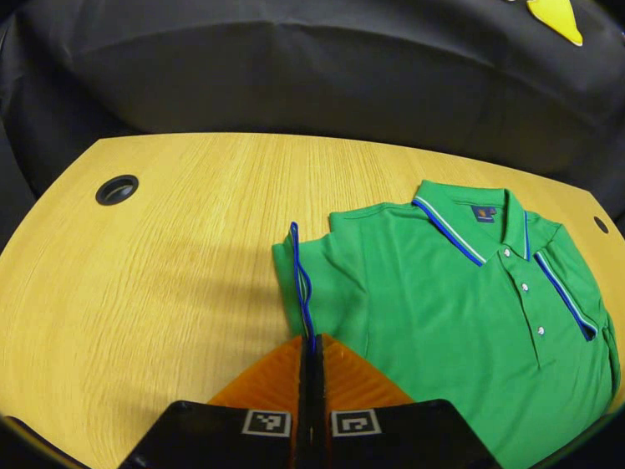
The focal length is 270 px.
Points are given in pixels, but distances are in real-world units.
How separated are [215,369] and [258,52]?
34.6 centimetres

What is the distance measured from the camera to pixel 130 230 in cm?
19.2

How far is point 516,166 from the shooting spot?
37.1 centimetres

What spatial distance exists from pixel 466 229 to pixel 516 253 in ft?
0.224

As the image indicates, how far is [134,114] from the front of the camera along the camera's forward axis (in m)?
0.284

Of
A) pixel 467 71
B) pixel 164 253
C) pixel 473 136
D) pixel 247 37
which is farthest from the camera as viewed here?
pixel 473 136

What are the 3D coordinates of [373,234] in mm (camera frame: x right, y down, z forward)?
(49, 0, 214)

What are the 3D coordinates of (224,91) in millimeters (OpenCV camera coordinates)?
(-112, -204, 279)

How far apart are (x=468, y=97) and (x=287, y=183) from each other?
0.944ft

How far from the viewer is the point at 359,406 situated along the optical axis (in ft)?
0.247

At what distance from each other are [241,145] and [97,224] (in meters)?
0.199

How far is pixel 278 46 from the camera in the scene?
9.18 inches

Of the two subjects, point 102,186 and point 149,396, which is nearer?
point 149,396

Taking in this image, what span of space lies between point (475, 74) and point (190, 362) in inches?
17.83

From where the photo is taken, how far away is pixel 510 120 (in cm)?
29.7

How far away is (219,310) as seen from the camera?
0.157 meters

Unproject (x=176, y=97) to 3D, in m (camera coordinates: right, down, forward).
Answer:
(-0.180, -0.204, 0.275)

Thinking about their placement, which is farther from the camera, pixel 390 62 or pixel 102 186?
pixel 390 62

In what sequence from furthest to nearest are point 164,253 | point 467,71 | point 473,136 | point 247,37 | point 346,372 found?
1. point 473,136
2. point 467,71
3. point 247,37
4. point 164,253
5. point 346,372

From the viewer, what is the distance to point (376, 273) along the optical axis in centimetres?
18.7

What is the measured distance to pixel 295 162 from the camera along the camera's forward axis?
11.27 inches

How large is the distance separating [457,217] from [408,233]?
0.221ft

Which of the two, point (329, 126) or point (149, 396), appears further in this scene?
point (329, 126)
